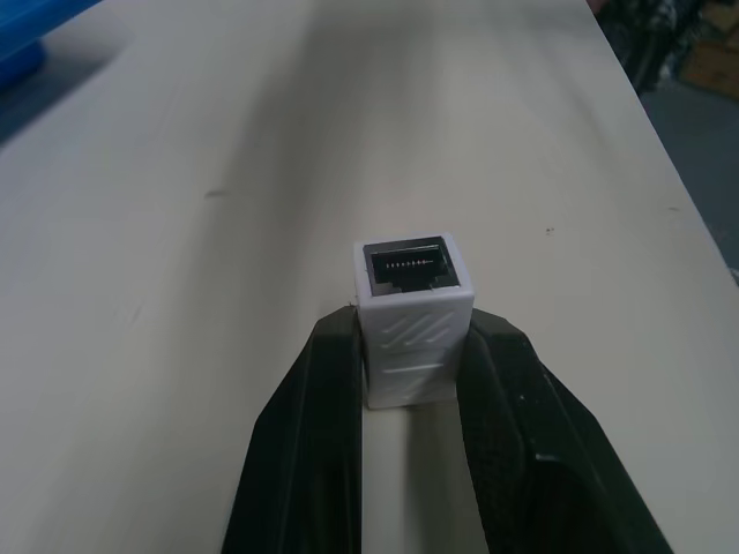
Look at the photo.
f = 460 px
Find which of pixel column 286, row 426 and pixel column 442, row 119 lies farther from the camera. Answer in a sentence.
For pixel column 286, row 426 versus pixel column 442, row 119, the deeper object is pixel column 442, row 119.
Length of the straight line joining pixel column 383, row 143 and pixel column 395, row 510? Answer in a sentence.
Measured point to point, pixel column 383, row 143 and pixel column 395, row 510 are 127 mm apart.
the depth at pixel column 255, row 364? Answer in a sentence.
In camera coordinates, pixel column 255, row 364 has a depth of 106 mm.
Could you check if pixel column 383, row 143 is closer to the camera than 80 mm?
no
